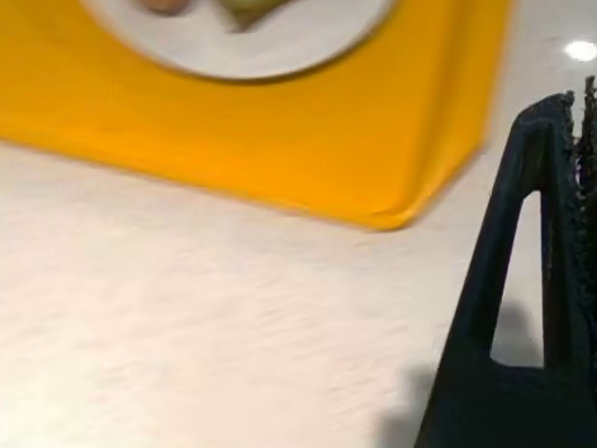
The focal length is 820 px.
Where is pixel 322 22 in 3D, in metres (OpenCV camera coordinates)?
(0.016, -0.130, 0.530)

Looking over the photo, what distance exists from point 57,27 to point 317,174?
0.599 ft

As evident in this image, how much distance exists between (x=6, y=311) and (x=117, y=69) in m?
0.153

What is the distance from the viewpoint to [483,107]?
486 millimetres

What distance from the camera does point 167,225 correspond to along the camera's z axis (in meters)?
0.498

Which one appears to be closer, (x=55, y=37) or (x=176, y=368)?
(x=176, y=368)

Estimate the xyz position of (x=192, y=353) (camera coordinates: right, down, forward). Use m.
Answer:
(-0.054, 0.070, 0.477)

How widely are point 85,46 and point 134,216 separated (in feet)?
0.378

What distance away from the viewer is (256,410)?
0.467 m

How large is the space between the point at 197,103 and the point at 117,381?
167 mm

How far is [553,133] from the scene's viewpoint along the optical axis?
11.5cm

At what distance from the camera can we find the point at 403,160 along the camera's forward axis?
509 millimetres

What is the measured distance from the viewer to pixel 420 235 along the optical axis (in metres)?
0.494

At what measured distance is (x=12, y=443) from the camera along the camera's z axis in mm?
464

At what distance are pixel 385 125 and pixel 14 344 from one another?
23.8 cm

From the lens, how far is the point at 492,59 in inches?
19.46

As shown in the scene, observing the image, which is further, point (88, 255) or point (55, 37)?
point (55, 37)

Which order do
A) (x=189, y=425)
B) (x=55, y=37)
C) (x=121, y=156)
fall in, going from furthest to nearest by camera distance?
(x=55, y=37) > (x=121, y=156) > (x=189, y=425)

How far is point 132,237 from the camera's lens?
1.628 ft

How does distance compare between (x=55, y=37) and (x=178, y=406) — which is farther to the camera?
(x=55, y=37)

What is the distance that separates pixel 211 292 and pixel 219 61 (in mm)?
141

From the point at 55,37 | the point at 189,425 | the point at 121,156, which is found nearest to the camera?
the point at 189,425

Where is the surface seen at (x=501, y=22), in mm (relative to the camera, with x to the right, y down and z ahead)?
(128, -129, 501)
